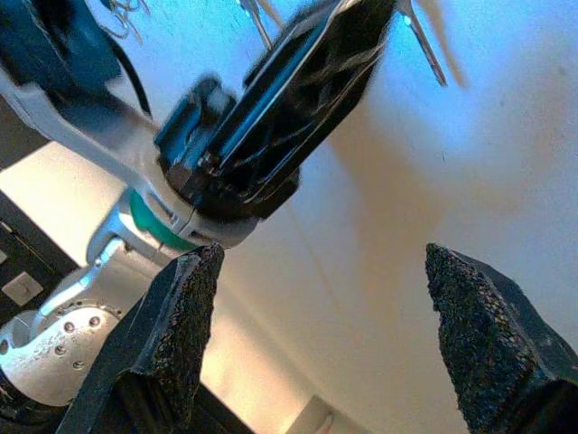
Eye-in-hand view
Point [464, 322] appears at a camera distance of 8 cm.
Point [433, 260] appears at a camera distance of 11 cm.
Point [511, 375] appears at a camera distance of 7 cm.
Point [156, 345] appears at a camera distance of 7 cm.
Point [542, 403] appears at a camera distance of 6 cm.
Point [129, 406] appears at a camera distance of 7 cm.
